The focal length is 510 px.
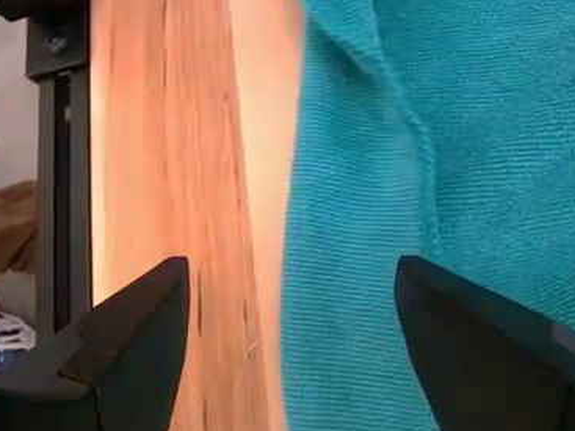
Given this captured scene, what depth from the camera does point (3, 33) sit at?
1.160m

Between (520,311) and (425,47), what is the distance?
8.5 cm

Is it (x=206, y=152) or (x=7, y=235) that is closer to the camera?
(x=206, y=152)

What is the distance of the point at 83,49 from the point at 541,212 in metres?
0.148

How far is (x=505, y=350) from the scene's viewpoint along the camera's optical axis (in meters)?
0.072

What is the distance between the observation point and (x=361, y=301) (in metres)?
0.129

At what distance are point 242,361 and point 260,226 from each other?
0.123ft

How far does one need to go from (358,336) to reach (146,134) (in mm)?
90

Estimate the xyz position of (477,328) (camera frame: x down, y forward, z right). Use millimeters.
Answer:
(17, 78, 28)

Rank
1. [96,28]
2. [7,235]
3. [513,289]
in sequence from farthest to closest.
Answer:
[7,235]
[96,28]
[513,289]

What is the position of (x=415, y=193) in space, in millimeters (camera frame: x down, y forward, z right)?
(-6, 130, 32)

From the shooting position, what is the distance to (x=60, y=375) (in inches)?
2.24

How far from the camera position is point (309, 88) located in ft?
0.465

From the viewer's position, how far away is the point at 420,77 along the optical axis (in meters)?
0.139

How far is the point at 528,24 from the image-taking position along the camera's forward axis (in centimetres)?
13.5

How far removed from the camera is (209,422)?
140mm

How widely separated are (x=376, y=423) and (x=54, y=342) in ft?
0.277

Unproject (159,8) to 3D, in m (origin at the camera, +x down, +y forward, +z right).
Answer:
(-0.070, 0.167, -0.044)

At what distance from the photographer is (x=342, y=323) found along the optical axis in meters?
0.129

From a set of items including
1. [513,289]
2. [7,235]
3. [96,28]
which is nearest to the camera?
[513,289]

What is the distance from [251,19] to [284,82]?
0.025m

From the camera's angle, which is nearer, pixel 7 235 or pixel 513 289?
pixel 513 289
